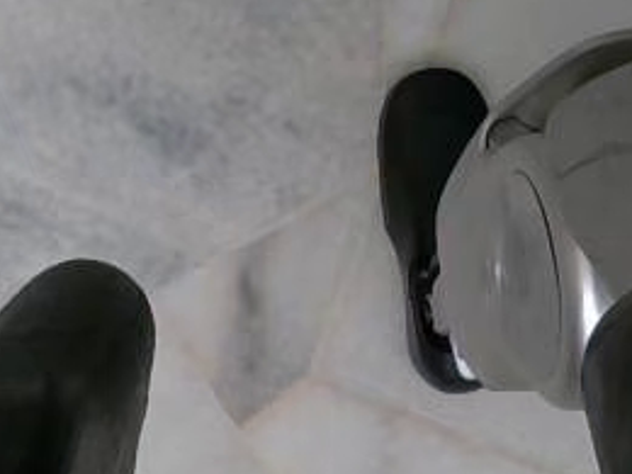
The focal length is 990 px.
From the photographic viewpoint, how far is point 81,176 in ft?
2.012

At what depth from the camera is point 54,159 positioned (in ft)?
2.006

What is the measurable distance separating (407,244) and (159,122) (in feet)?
0.550

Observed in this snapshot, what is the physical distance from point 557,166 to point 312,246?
388mm

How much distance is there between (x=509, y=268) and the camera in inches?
11.02

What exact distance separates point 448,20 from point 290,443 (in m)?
0.284

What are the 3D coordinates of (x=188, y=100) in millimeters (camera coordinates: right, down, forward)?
(-77, -82, 605)

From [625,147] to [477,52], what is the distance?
40.3cm

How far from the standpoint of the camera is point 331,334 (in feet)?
2.069

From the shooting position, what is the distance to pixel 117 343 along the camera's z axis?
9.3 cm

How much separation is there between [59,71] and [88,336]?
1.779ft

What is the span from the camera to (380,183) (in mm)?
607

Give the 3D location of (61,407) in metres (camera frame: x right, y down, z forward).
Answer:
(-0.019, 0.013, 0.074)

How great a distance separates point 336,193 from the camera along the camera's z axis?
0.615m

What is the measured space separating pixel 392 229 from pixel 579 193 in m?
0.379

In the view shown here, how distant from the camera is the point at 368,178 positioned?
61.3cm

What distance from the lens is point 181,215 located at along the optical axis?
24.31 inches

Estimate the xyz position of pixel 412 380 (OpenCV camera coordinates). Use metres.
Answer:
(0.062, 0.092, 0.636)
